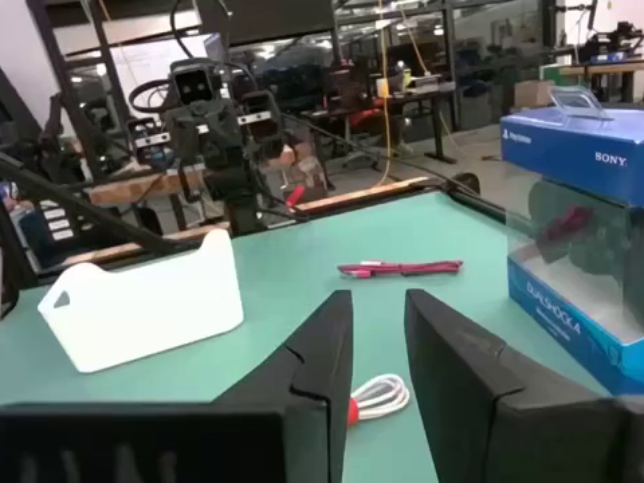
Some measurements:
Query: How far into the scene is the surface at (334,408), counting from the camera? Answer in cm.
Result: 6.2 cm from the camera.
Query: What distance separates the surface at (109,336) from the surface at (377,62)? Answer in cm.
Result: Roughly 436.1 cm in a straight line.
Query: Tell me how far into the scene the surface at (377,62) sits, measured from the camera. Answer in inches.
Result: Approximately 169.4 in.
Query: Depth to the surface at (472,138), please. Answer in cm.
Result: The camera is 480.1 cm from the surface at (472,138).
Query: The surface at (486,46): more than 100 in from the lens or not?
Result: yes
